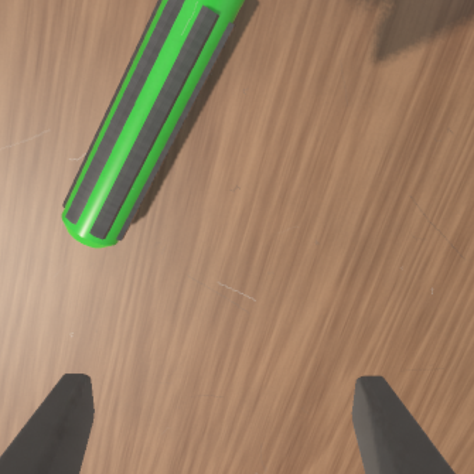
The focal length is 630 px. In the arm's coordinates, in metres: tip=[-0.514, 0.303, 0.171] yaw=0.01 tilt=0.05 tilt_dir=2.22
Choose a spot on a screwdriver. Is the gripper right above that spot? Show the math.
Screwdriver: at (149, 111)
Spot straight below the gripper: (234, 206)
Gap right in the picture ≈ -0.021 m
Gap up in the picture ≈ 0.029 m
Picture right, in the arm's axes = (cos(yaw), sin(yaw)) = (cos(0.01), sin(0.01)) = (1.000, 0.010)
Picture up, in the arm's axes = (-sin(yaw), cos(yaw)) = (-0.010, 1.000)
Move = gap right × picture right + gap up × picture up = -0.021 × (1.000, 0.010) + 0.029 × (-0.010, 1.000) = (-0.021, 0.029) m
New position = tip + move = (-0.514, 0.303) + (-0.021, 0.029) = (-0.535, 0.332) m
Distance to move = √((-0.021)² + 0.029²) = 0.036 m
Lined up (within 0.02 m)? 0.036 ≥ 0.02, so no
